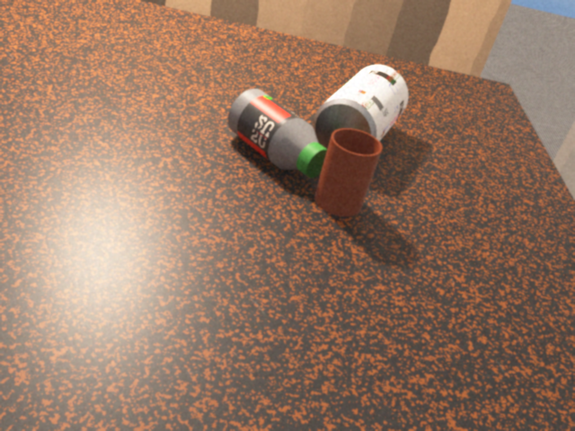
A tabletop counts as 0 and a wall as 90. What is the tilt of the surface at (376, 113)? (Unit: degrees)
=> about 45 degrees
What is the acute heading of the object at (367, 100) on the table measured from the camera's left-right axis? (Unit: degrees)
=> about 65 degrees
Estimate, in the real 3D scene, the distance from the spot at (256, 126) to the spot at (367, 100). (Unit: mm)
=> about 111 mm
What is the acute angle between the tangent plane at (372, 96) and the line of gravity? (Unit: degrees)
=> about 71 degrees
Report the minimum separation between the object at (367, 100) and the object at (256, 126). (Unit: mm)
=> about 18 mm
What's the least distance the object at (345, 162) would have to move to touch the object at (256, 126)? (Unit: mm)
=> about 7 mm
